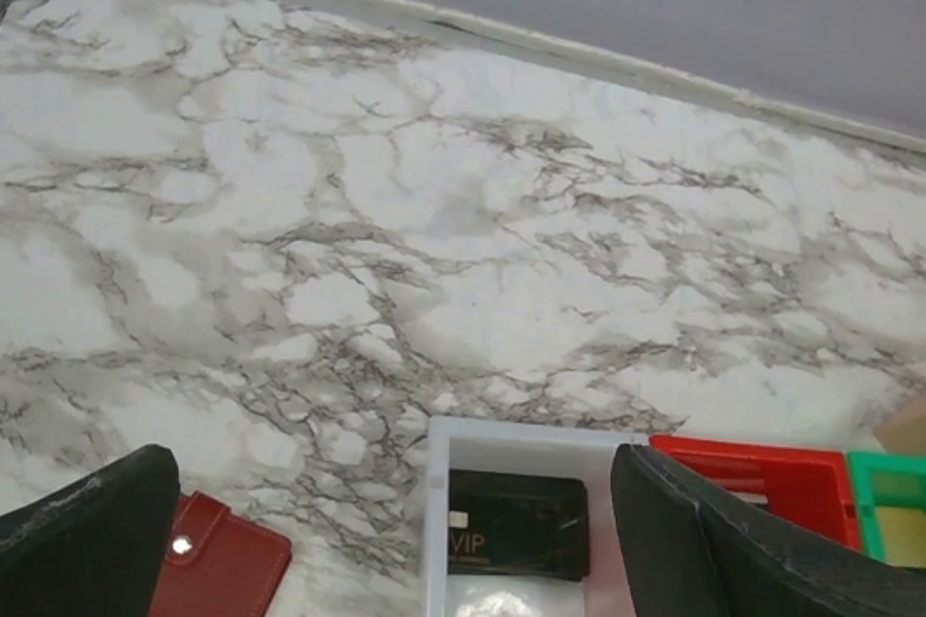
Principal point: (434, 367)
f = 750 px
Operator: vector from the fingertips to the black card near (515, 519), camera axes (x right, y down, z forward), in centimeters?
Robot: (5.5, 6.9, 28.6)
